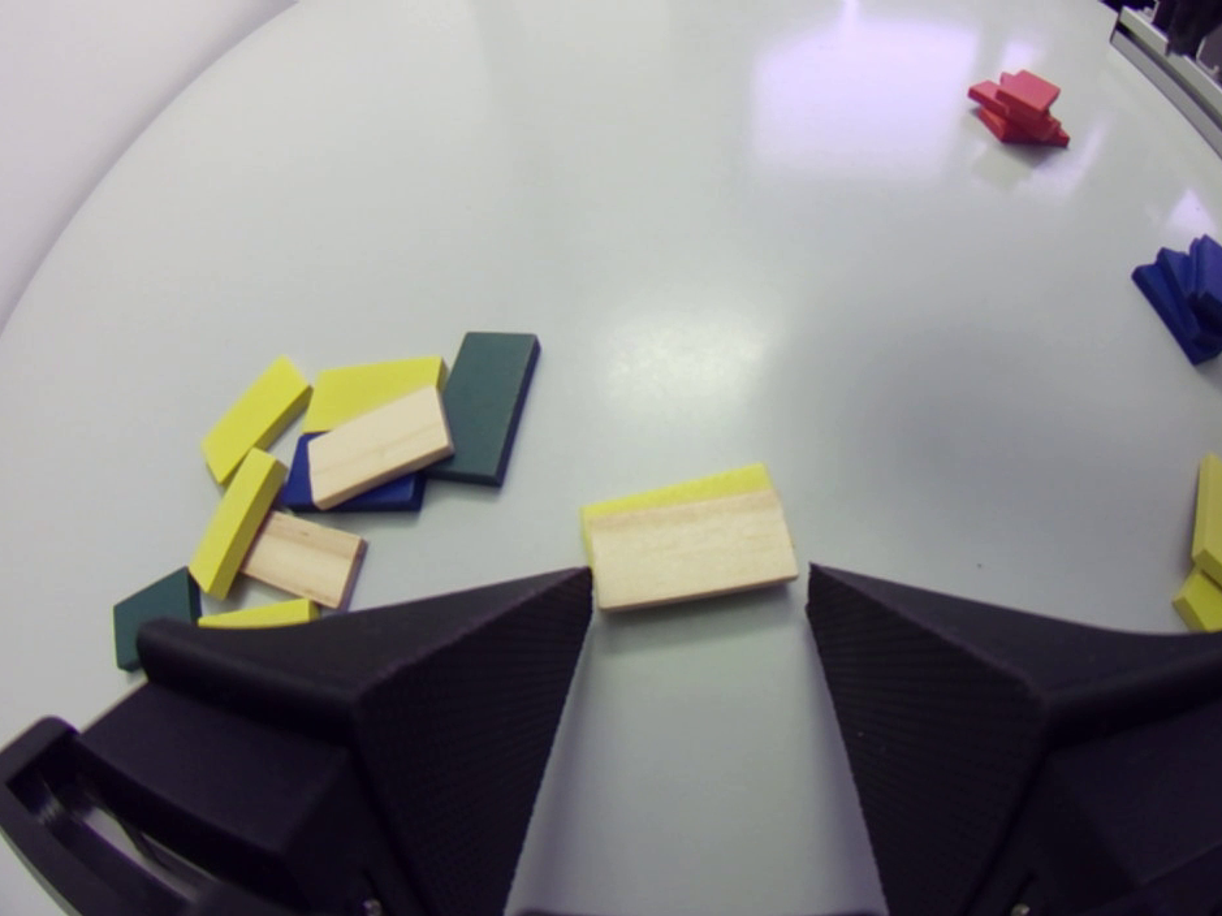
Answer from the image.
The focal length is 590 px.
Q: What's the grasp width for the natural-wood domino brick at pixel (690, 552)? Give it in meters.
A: 0.020 meters
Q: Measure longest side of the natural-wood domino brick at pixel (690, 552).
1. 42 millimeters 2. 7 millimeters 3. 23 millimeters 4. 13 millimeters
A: 1. 42 millimeters
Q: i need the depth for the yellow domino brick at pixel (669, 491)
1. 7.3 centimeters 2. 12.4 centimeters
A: 2. 12.4 centimeters
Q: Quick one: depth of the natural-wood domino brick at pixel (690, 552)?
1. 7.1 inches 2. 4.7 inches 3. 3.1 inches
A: 2. 4.7 inches
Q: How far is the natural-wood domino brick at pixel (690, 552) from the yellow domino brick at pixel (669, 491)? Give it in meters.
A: 0.014 meters
